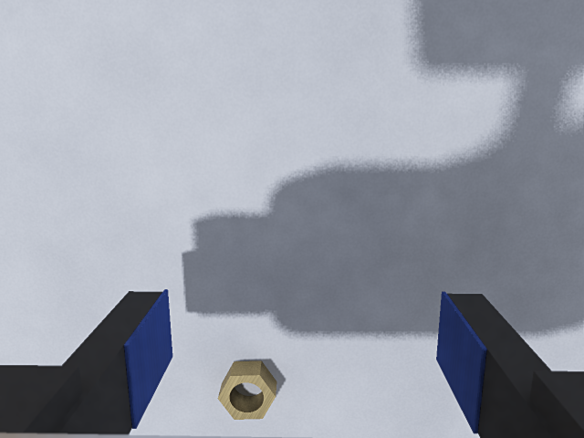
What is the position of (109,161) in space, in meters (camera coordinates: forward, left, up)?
(0.140, 0.054, 0.017)

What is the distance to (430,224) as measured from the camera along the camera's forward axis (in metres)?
0.14

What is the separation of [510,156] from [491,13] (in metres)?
0.04

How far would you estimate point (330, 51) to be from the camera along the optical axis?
131 millimetres

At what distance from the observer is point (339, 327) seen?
0.15 m

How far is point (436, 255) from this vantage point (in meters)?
0.15

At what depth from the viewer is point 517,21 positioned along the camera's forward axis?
0.423 feet

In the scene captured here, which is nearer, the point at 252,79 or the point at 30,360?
the point at 252,79

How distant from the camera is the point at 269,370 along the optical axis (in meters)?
0.16

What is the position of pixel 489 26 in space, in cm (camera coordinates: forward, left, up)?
(12.9, -5.4, 5.2)

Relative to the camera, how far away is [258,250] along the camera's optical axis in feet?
0.48

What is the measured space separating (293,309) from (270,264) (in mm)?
17

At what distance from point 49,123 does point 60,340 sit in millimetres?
70

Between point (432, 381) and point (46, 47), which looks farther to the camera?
point (432, 381)

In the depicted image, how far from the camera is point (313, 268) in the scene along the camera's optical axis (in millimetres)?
148

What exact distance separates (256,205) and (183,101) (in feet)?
0.12
